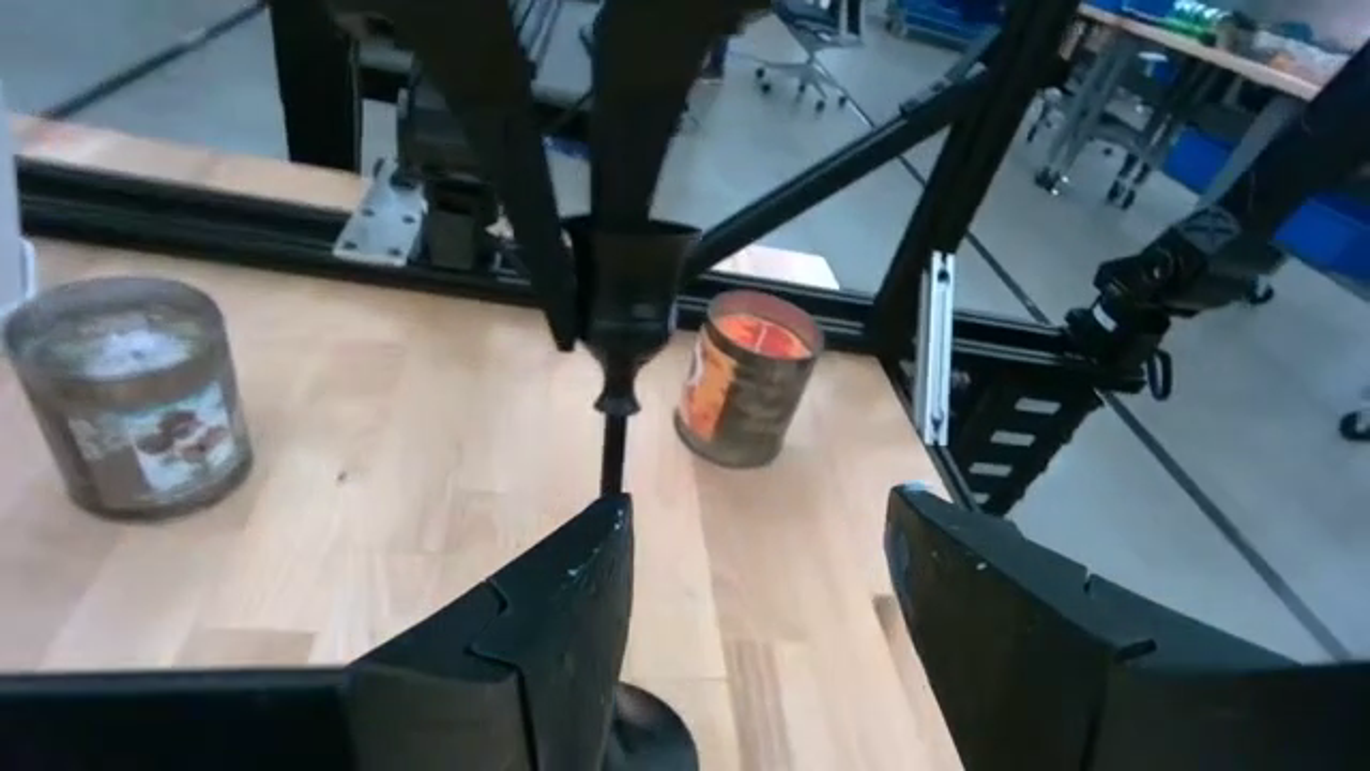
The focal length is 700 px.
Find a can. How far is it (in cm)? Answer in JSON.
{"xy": [116, 341], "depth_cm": 28.9}
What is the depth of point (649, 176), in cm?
14.0
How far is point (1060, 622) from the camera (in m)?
0.06
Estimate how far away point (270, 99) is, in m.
2.71
